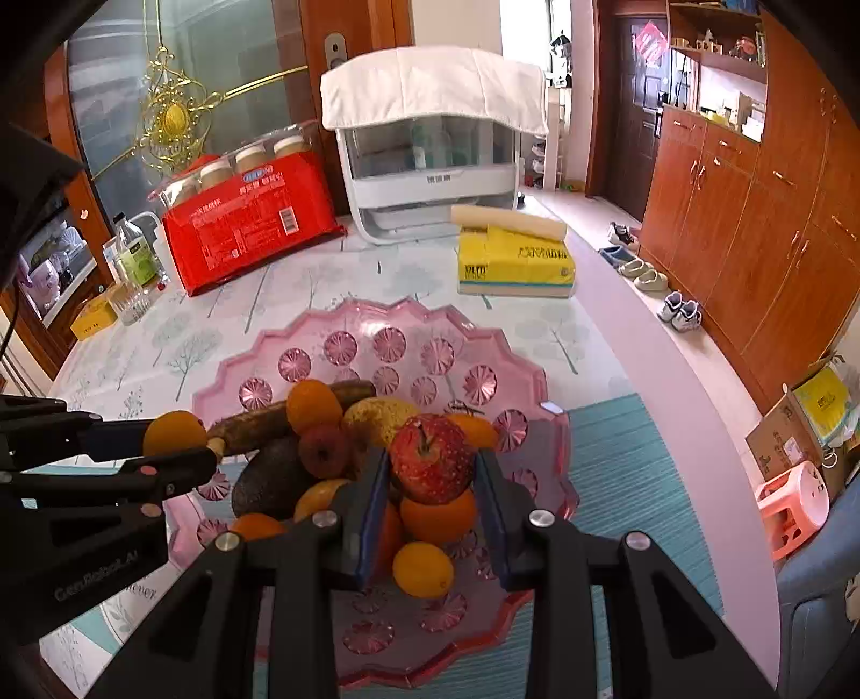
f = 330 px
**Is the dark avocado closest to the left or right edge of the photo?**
left

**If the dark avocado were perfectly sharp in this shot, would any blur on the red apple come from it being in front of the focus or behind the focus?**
in front of the focus

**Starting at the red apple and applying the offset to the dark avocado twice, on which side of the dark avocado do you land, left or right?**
left

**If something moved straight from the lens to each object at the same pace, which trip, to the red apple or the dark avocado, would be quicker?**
the red apple

